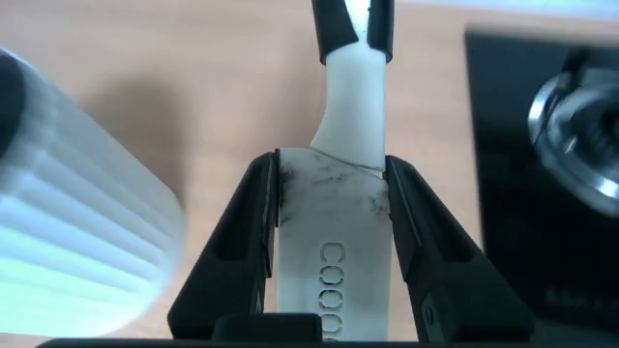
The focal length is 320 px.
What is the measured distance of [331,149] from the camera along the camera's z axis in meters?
0.13

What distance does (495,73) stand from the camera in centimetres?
41.6

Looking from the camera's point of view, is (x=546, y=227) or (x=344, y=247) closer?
(x=344, y=247)

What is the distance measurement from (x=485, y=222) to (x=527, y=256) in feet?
0.18

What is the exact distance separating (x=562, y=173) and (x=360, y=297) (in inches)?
14.76

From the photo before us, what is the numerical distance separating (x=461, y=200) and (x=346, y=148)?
294 mm

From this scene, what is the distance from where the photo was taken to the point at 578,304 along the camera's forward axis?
328mm

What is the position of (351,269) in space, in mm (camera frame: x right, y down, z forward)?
(18, 38, 127)

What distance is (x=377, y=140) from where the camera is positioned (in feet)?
0.43

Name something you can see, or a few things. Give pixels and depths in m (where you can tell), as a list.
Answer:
- burner (580, 145)
- knife (338, 222): 0.128 m

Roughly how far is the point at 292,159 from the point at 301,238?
0.03 metres

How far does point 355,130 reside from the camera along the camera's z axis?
127mm

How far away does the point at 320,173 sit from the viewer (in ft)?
0.43

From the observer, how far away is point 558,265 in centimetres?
34.1

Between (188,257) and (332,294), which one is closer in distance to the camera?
(332,294)

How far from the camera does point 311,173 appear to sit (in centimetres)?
13.0

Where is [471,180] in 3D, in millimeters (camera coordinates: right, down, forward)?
(196, 7, 378)
